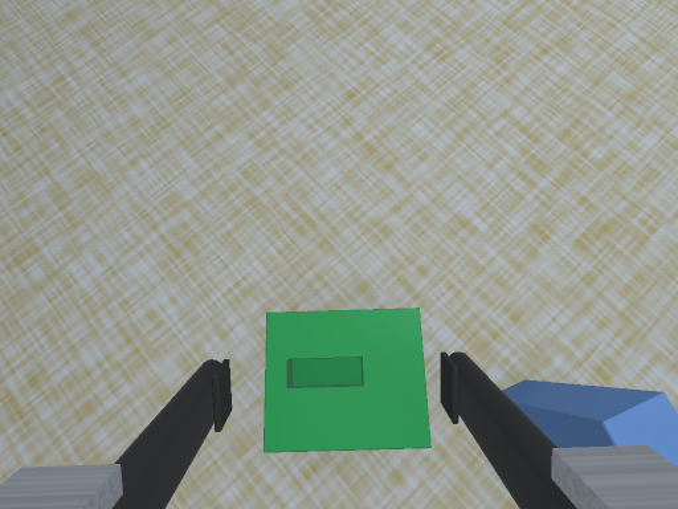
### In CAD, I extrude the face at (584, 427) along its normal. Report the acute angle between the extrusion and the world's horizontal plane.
0 deg

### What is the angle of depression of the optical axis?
74 deg

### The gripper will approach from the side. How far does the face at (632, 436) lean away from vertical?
90 deg

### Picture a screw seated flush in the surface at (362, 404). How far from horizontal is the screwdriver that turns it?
90 deg

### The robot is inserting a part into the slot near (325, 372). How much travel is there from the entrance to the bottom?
2.0 cm

